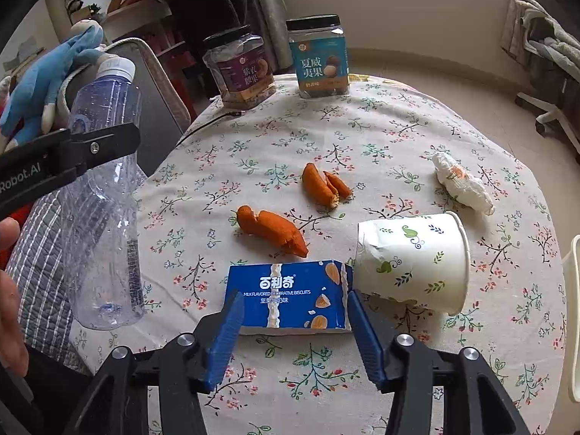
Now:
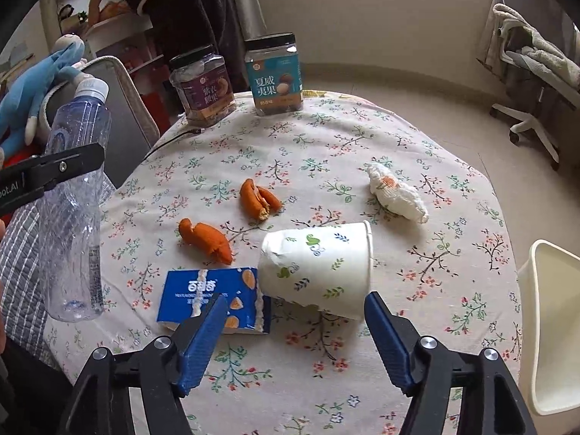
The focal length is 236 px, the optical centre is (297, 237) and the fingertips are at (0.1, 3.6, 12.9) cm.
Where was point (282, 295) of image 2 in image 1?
[378, 291]
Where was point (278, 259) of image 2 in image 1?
[378, 253]
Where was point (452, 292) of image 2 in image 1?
[515, 284]
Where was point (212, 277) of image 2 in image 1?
[288, 271]
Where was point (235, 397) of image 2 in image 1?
[318, 402]
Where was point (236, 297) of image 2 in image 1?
[321, 294]
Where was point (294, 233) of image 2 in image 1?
[387, 223]
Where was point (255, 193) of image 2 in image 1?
[322, 178]
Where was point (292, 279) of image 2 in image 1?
[393, 273]
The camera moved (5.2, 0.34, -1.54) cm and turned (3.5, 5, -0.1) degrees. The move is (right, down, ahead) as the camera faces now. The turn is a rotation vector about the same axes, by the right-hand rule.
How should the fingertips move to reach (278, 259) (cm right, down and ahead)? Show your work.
Match in image 1: (378, 253)
Lens distortion: small
Without the rotation = (378, 253) rotated by (-3.5, -5, 0.1) degrees = (356, 267)
Disparity in x = 356 - 278 = 78 px
Pixels from centre = 356 - 297 = 59 px
Depth = (focal length × move right - pixels from centre × move ahead) / disparity = (236 × 5.2 - 59 × (-1.54)) / 78 = (1227.2 - (-90.86)) / 78 = 1318.06 / 78 = 16.9 cm
Right of the camera = (x - centre x) × depth / focal length = (278 - 297) × 16.9 / 236 = -1.4 cm
Down from the camera = (y - centre y) × depth / focal length = (259 - 237) × 16.9 / 236 = 1.6 cm
Offset = (right, down, depth) - fingertips = (-1.4, 1.6, 16.9) - (0.1, 3.6, 12.9) = (-1.5, -2.0, 4.0) cm
Between the fingers? no
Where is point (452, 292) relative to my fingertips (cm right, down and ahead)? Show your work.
Match in image 1: (515, 284)
Lens distortion: too large to triangulate
Depth by eye ≈ 17.4 cm
Right of the camera ≈ 14.1 cm
Down from the camera ≈ 5.0 cm
Offset = (right, down, depth) - fingertips = (14.1, 5.0, 17.4) - (0.1, 3.6, 12.9) = (14.0, 1.4, 4.5) cm
Between the fingers? no
